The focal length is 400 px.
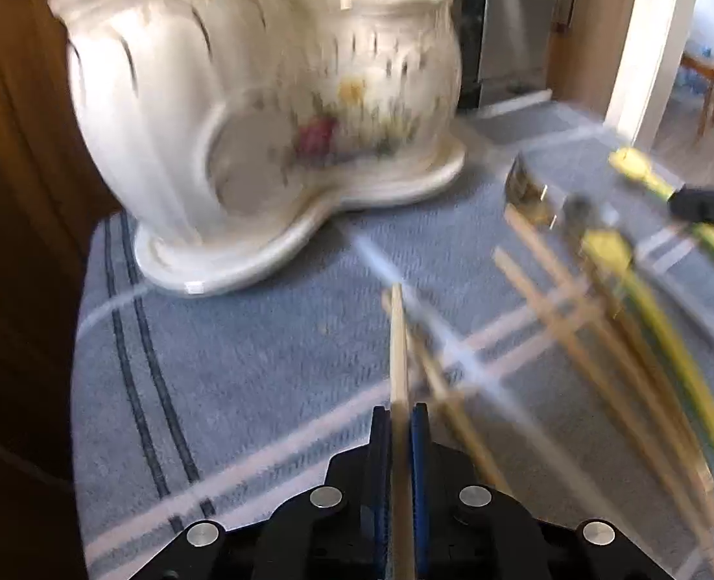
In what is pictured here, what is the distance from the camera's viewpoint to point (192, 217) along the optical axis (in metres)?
0.141

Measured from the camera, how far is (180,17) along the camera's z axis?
0.089m

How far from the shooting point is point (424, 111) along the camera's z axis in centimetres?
16.0

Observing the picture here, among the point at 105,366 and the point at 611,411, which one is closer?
the point at 611,411

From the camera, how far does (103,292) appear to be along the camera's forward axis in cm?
19.6

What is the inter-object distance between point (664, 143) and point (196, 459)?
2.018m

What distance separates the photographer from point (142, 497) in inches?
4.87

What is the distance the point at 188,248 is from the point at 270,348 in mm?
57

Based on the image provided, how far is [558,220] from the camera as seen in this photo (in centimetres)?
20.0

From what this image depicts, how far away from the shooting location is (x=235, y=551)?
0.211 ft

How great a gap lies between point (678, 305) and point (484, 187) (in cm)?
13.3

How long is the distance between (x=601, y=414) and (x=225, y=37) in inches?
7.45

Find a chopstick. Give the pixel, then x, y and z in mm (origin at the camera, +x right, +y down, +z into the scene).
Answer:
(399, 348), at (16, 21, 147)

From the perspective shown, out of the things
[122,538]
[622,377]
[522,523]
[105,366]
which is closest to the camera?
[522,523]

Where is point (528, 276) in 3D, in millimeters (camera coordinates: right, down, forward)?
(82, -8, 181)

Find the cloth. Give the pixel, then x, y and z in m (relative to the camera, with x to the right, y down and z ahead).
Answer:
(208, 348), at (-0.066, 0.024, 0.167)

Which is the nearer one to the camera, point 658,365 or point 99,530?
point 99,530

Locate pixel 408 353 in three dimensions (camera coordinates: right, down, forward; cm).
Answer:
(2.1, 2.5, 15.8)

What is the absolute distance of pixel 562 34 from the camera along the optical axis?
579 mm

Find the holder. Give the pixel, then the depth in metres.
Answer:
(247, 108), 0.119 metres
